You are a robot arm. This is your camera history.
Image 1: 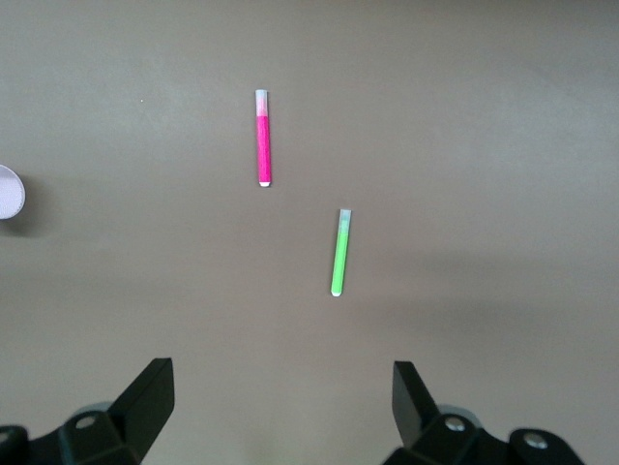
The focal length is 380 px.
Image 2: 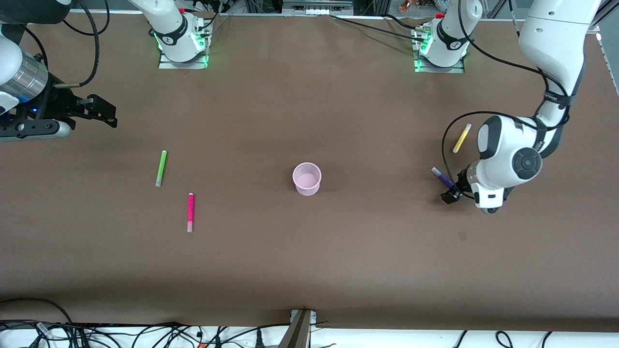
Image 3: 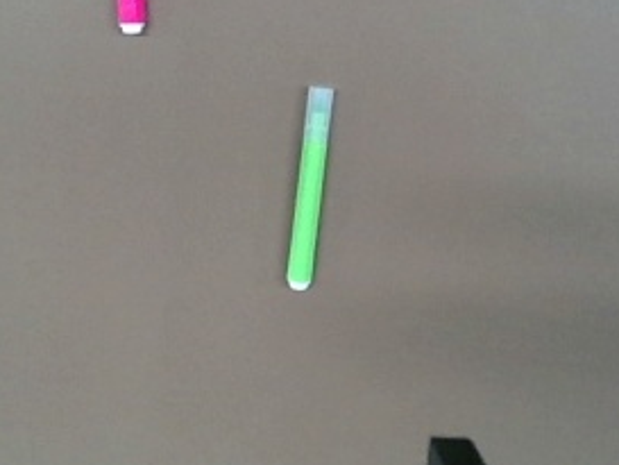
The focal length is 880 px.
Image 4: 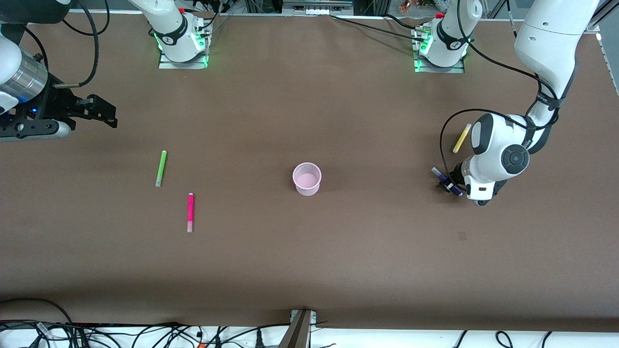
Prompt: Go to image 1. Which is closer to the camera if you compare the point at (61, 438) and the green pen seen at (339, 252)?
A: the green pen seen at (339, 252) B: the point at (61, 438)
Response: B

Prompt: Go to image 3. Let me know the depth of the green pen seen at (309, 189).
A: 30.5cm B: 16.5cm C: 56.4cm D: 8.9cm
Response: C

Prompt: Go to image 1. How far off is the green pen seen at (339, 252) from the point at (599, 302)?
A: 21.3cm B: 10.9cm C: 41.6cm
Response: C

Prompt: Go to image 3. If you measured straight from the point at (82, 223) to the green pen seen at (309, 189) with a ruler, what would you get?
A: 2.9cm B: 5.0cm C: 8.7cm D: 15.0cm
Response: D

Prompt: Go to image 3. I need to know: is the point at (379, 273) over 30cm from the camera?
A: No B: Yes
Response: B

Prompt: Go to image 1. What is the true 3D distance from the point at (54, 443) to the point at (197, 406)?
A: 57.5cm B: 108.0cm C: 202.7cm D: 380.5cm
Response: A

